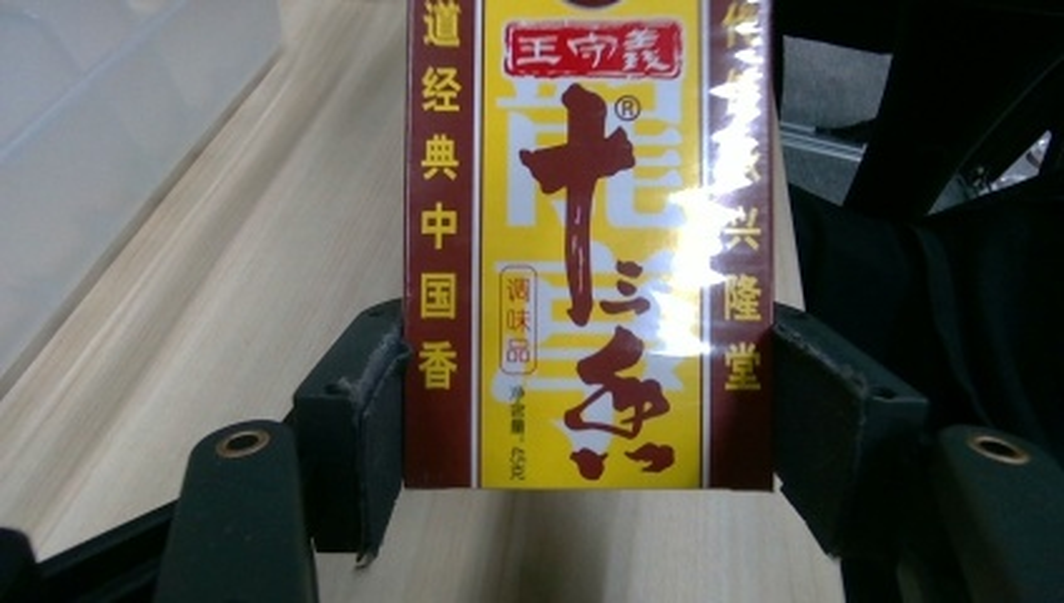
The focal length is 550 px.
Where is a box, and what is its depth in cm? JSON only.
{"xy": [588, 310], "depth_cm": 8.5}
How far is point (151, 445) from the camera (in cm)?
13.9
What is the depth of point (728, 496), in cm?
14.9
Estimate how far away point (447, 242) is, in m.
0.086
